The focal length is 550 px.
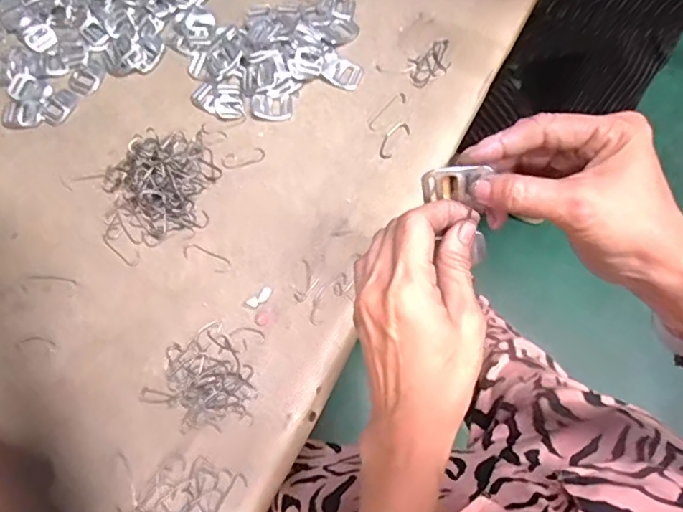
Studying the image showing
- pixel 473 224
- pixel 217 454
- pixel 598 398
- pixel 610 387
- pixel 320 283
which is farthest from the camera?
pixel 610 387

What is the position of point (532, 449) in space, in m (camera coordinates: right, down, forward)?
(0.176, 0.178, 0.506)

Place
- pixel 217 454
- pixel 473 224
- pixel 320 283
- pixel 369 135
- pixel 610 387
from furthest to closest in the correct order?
pixel 610 387 > pixel 369 135 > pixel 320 283 > pixel 217 454 > pixel 473 224

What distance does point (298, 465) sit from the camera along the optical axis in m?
0.661

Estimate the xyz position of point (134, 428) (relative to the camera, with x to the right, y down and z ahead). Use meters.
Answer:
(-0.162, 0.135, 0.434)

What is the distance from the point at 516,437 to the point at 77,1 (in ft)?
2.108

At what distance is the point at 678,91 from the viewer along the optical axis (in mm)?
1359

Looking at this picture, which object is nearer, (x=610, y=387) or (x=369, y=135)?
(x=369, y=135)

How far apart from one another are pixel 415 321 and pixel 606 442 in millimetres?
330

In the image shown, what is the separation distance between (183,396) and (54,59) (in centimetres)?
37.3

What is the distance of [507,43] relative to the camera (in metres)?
0.539

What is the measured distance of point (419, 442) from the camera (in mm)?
271

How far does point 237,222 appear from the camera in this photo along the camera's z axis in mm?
494

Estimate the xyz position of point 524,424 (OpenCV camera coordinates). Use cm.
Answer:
(19.0, 17.5, 57.0)

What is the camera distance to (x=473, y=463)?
51.4 cm

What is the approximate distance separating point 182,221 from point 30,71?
9.45 inches

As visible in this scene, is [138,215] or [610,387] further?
[610,387]

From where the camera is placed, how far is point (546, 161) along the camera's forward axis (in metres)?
0.307

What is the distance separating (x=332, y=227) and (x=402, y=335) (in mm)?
227

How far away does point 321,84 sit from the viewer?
1.764 feet

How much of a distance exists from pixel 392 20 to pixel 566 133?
346 mm

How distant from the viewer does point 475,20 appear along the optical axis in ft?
1.795

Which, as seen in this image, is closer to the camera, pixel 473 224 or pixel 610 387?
pixel 473 224
